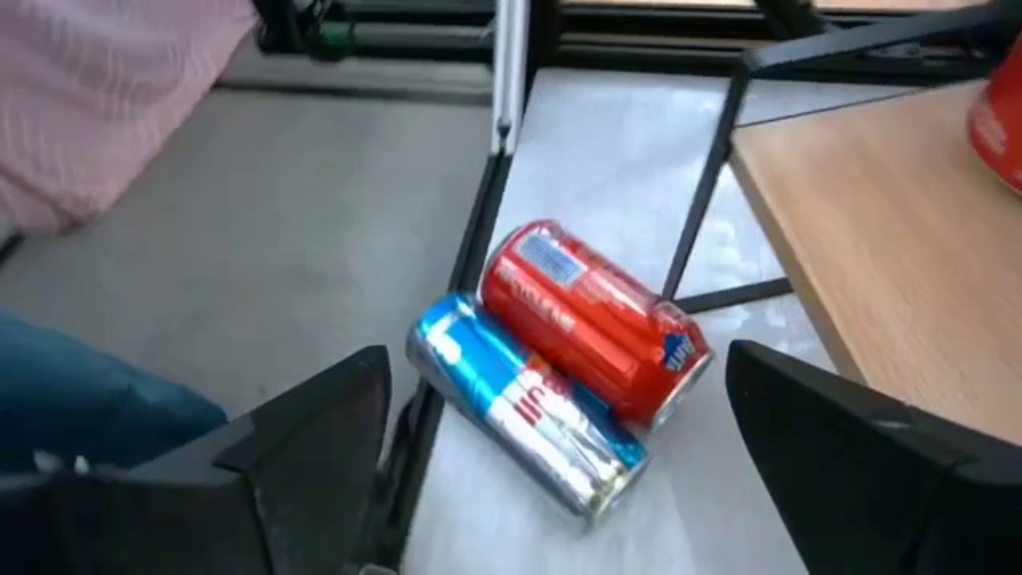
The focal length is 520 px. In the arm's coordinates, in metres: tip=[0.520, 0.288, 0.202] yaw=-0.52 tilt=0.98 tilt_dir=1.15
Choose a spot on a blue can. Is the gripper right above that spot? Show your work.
Blue can: at (519, 406)
Spot straight below the gripper: (582, 519)
Error right in the picture ~ -0.026 m
Error up in the picture ~ 0.049 m
Picture right, in the arm's axes = (cos(yaw), sin(yaw)) = (cos(-0.52), sin(-0.52)) = (0.868, -0.497)
Picture up, in the arm's axes = (-sin(yaw), cos(yaw)) = (0.497, 0.868)
Move = error right * picture right + error up * picture up = -0.026 * (0.868, -0.497) + 0.049 * (0.497, 0.868) = (0.002, 0.055) m
Target = tip + move = (0.520, 0.288) + (0.002, 0.055) = (0.522, 0.343) m
Length of the move = sqrt(0.002**2 + 0.055**2) = 0.055 m
Lined up (within 0.02 m)? 0.055 >= 0.02, so no
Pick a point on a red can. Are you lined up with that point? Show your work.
Red can: at (591, 320)
Spot straight below the gripper: (582, 519)
Error right in the picture ~ 0.013 m
Error up in the picture ~ 0.087 m
Picture right, in the arm's axes = (cos(yaw), sin(yaw)) = (cos(-0.52), sin(-0.52)) = (0.868, -0.497)
Picture up, in the arm's axes = (-sin(yaw), cos(yaw)) = (0.497, 0.868)
Move = error right * picture right + error up * picture up = 0.013 * (0.868, -0.497) + 0.087 * (0.497, 0.868) = (0.055, 0.069) m
Target = tip + move = (0.520, 0.288) + (0.055, 0.069) = (0.575, 0.357) m
Length of the move = sqrt(0.055**2 + 0.069**2) = 0.088 m
Lined up (within 0.02 m)? 0.088 >= 0.02, so no
